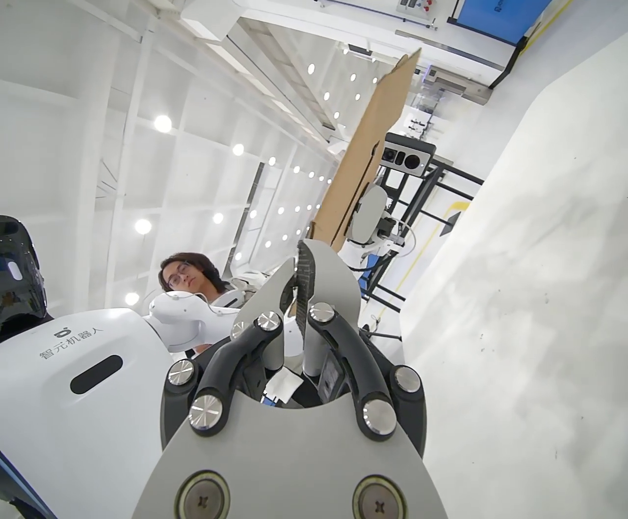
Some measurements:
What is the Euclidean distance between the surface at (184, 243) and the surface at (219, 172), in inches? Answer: 50.9 inches
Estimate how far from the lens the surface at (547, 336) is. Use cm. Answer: 19.5 centimeters
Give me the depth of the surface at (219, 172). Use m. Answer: 3.881 meters
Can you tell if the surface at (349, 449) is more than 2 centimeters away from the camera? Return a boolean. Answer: True
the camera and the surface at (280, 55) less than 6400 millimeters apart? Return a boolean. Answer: True
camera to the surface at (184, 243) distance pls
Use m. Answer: 3.926 meters
